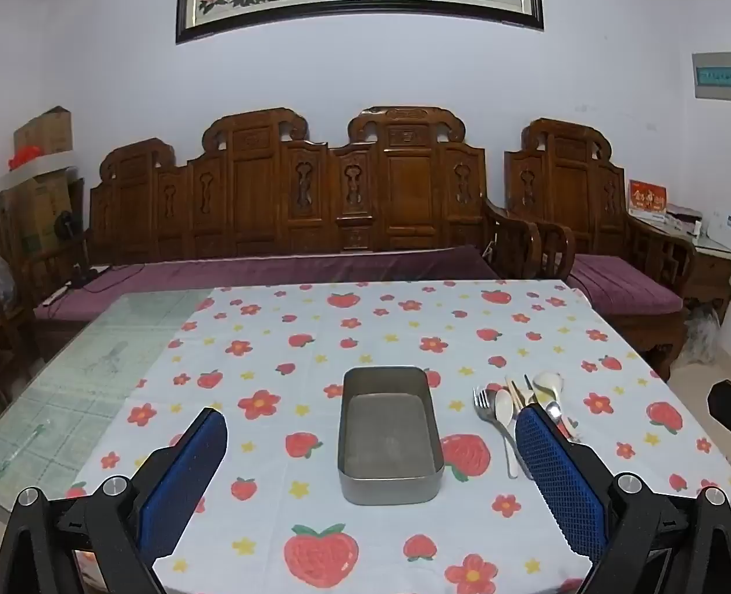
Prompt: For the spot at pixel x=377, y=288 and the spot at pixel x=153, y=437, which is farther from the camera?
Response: The spot at pixel x=377, y=288

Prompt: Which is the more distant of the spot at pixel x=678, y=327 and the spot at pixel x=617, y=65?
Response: The spot at pixel x=617, y=65

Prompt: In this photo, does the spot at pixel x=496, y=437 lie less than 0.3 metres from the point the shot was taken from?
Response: No

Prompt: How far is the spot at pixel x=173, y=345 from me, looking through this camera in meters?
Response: 0.702 metres

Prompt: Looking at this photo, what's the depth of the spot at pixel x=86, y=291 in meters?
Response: 1.284 metres

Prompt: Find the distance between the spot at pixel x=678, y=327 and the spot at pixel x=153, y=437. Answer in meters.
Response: 1.726 metres

